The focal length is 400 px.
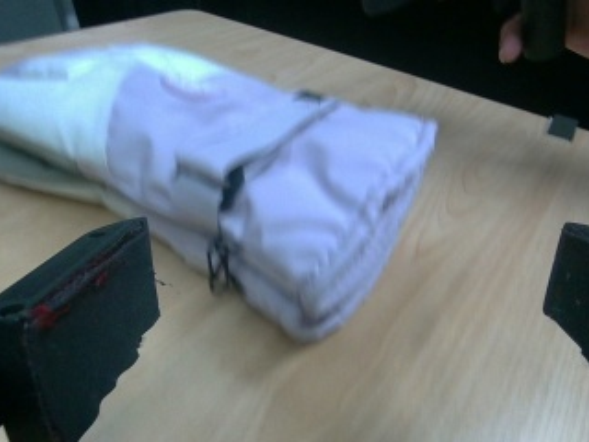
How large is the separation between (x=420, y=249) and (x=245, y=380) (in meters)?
0.118

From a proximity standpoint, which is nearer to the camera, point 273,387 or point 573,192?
point 273,387

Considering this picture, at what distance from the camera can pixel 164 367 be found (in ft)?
0.535

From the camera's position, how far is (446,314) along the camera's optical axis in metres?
0.188

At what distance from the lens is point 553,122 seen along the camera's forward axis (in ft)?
1.127

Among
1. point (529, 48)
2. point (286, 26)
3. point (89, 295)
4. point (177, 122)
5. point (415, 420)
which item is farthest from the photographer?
point (286, 26)

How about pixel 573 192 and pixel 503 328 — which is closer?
pixel 503 328

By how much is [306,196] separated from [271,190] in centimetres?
1.3

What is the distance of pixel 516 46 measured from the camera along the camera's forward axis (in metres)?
0.244

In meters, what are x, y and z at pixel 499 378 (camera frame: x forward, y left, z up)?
(0.164, -0.087, -0.066)

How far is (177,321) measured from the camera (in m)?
0.180

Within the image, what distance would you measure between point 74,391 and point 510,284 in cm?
20.3

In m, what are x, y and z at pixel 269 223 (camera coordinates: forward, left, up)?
(0.146, 0.009, -0.001)

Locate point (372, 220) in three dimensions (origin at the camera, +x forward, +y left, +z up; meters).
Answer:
(0.153, -0.030, 0.000)

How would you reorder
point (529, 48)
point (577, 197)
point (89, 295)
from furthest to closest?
point (577, 197)
point (529, 48)
point (89, 295)

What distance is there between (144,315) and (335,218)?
8.1cm

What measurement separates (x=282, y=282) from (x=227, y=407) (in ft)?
0.172

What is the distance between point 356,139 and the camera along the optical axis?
16.7 centimetres

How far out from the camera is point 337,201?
15.0 centimetres

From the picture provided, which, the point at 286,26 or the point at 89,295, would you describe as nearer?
the point at 89,295

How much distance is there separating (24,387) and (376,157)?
133mm

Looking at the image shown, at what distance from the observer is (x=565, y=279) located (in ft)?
0.269

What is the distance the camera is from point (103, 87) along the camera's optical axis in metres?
0.190
